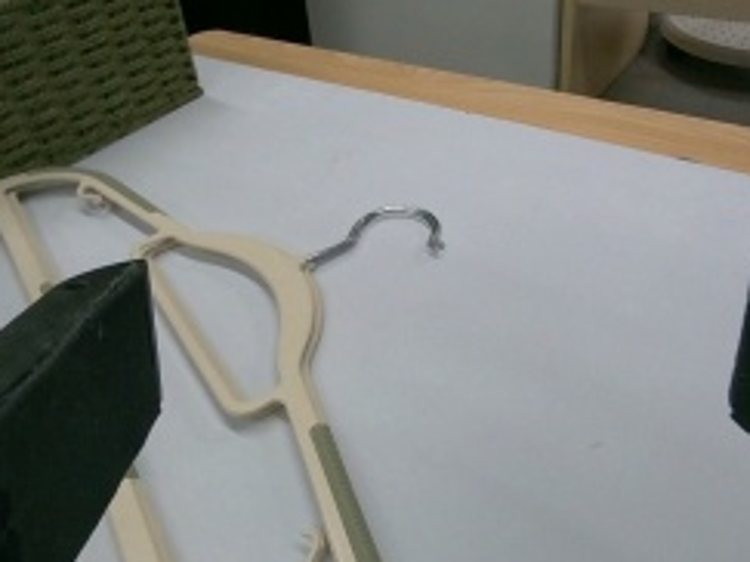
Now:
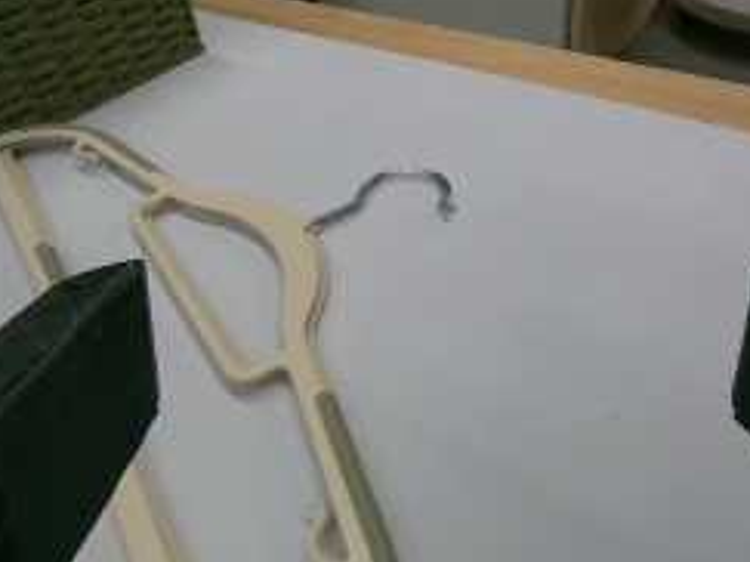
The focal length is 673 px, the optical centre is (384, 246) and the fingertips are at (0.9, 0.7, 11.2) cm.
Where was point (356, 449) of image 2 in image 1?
[349, 478]
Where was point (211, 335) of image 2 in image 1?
[210, 370]
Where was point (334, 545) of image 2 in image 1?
out of view
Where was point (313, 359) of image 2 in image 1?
[308, 393]
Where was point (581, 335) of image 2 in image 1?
[568, 365]
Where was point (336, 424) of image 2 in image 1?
[330, 455]
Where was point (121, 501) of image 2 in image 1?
[124, 531]
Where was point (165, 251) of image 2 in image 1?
[165, 290]
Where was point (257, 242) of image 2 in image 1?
[254, 280]
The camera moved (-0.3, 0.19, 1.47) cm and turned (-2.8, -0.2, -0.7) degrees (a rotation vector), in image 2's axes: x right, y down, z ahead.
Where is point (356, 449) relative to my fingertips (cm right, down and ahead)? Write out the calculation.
Match in image 1: (349, 478)
Lens distortion: small
Without the rotation = (349, 478) rotated by (2.8, 0.2, 0.7) degrees = (349, 441)
Shift in y = 441 − 449 = -8 px, too small to triangulate
Estimated depth ≈ 24.9 cm
Right of the camera = (x − centre x) × depth / focal length = (356 − 384) × 24.9 / 673 = -1.0 cm
Down from the camera = (y − centre y) × depth / focal length = (449 − 246) × 24.9 / 673 = 7.5 cm
From the fingertips = (right, down, depth) − fingertips = (-1.0, 7.5, 24.9) − (0.9, 0.7, 11.2) = (-1.9, 6.8, 13.7) cm
If I closed now, would that point be between the fingertips? no
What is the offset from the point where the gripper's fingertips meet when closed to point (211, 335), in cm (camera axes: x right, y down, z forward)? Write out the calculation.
Match in image 1: (210, 370)
Lens distortion: small
Without the rotation = (210, 370) rotated by (2.8, 0.2, 0.7) degrees = (213, 334)
Shift in x = 213 − 211 = 2 px, too small to triangulate
Estimated depth ≈ 29.2 cm
Right of the camera = (x − centre x) × depth / focal length = (211 − 384) × 29.2 / 673 = -7.5 cm
Down from the camera = (y − centre y) × depth / focal length = (335 − 246) × 29.2 / 673 = 3.9 cm
From the fingertips = (right, down, depth) − fingertips = (-7.5, 3.9, 29.2) − (0.9, 0.7, 11.2) = (-8.4, 3.2, 18.0) cm
If I closed now, would that point be between the fingertips? no
